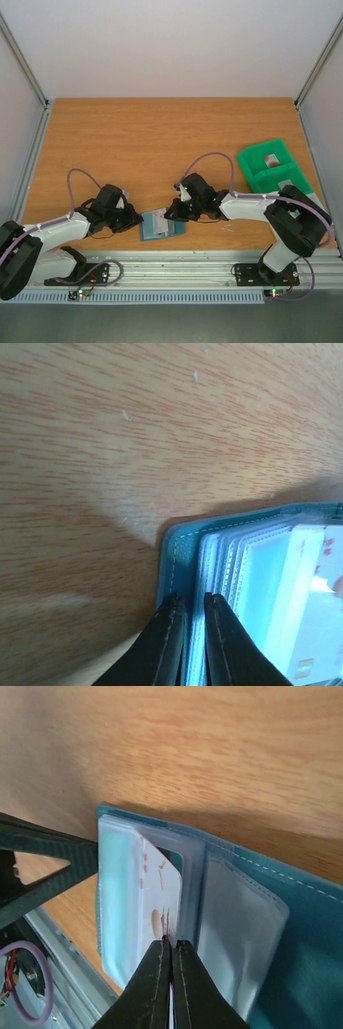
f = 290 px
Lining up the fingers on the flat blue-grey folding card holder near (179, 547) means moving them 0.5 cm to the left and 2.3 cm up.
